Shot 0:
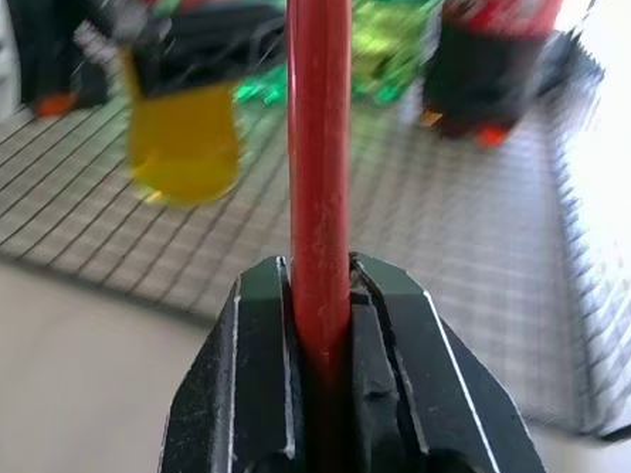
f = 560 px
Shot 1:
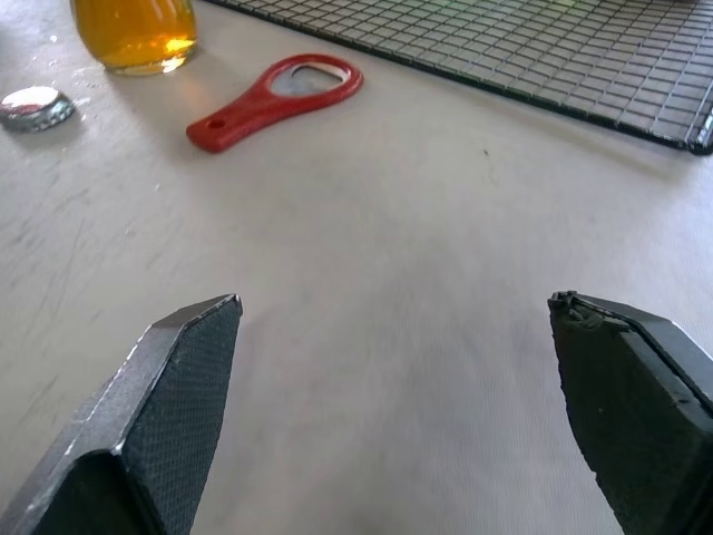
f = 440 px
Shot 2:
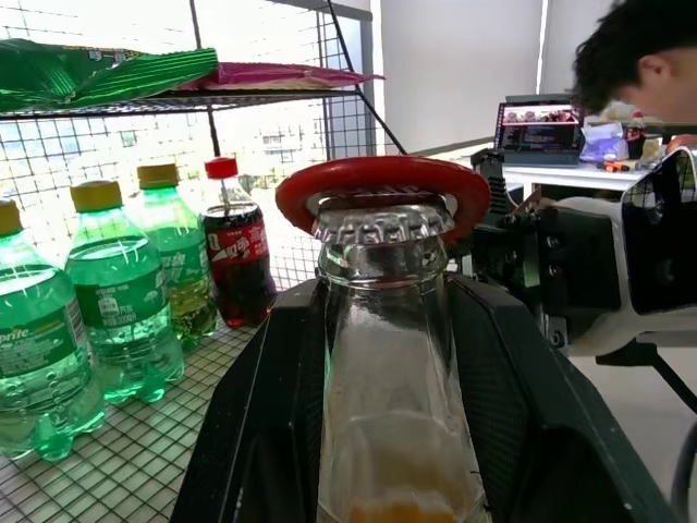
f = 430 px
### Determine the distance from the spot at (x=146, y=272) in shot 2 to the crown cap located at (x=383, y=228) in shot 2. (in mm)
About 269 mm.

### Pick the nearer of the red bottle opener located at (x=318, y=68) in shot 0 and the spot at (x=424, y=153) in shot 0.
The red bottle opener located at (x=318, y=68) in shot 0.

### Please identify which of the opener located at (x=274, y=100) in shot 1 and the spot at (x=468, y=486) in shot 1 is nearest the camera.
The spot at (x=468, y=486) in shot 1.

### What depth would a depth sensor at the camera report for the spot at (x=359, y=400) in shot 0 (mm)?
About 63 mm.

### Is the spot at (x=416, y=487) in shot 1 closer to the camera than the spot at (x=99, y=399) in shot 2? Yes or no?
Yes.

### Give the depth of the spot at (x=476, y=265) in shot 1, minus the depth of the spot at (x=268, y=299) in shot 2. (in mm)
-299 mm.

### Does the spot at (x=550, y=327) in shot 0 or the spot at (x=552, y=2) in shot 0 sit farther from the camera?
The spot at (x=552, y=2) in shot 0.

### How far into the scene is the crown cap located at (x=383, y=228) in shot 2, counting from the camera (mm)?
About 85 mm.

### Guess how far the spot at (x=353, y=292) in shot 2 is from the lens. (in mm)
About 92 mm.

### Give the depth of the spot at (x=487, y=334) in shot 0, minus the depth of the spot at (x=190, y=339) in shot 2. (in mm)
-168 mm.

